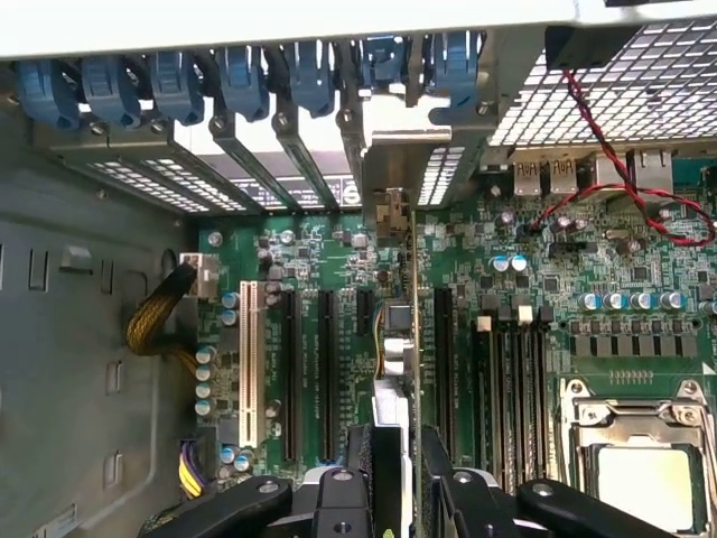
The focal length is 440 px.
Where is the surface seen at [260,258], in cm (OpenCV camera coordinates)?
(-5.3, -0.9, 24.0)

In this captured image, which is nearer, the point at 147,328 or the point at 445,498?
the point at 445,498

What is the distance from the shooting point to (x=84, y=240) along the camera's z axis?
171 millimetres

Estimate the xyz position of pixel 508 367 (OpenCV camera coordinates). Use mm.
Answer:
(78, 48, 229)

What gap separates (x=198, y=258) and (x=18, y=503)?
0.123 metres

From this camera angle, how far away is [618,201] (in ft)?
0.728

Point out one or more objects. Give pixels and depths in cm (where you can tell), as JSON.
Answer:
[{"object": "green main board", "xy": [326, 258], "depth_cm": 24.5}, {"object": "graphics card", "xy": [398, 337]}]

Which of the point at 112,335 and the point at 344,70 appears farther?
the point at 112,335

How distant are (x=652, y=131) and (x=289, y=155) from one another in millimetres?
156

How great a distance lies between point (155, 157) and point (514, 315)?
0.179 metres

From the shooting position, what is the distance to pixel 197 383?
0.793 ft

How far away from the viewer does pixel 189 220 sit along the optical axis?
0.814ft

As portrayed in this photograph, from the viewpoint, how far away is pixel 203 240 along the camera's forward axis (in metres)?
0.251

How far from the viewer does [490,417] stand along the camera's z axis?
0.227 meters

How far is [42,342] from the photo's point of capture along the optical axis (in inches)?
5.86

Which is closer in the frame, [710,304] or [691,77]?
[691,77]

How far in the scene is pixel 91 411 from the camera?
172 millimetres

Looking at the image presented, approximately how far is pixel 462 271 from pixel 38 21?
0.648 feet
